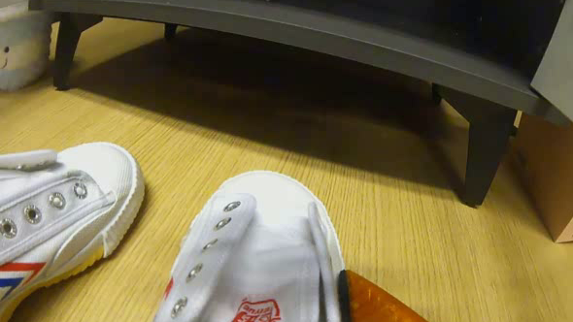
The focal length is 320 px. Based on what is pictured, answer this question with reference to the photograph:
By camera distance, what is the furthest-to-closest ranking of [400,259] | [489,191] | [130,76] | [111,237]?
[130,76], [489,191], [400,259], [111,237]

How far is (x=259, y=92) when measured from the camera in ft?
1.106

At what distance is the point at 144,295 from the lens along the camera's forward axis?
0.464 ft

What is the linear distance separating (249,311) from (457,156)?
0.946 ft

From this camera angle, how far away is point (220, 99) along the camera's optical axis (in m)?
0.313

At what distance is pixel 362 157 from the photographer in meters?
0.276

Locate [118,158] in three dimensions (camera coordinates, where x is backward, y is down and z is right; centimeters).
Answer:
(-17.2, 0.1, -10.4)

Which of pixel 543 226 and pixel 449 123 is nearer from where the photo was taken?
pixel 543 226

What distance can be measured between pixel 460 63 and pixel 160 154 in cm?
23.5

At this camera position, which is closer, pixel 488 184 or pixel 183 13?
pixel 183 13

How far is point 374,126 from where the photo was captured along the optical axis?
322mm

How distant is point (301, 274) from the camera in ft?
0.415

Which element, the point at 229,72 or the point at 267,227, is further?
the point at 229,72

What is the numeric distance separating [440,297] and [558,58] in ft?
0.659

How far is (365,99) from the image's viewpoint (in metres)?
0.370

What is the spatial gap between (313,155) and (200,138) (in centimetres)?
9.9

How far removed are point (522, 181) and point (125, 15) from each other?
43.3cm

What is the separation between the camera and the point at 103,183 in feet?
0.495

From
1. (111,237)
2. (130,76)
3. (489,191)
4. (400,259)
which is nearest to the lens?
(111,237)

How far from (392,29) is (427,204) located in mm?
172

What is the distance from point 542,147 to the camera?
0.250m

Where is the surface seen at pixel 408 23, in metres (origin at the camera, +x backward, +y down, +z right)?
(-0.276, -0.162, 0.125)

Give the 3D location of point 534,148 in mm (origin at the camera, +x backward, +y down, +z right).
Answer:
(-266, -8, 276)
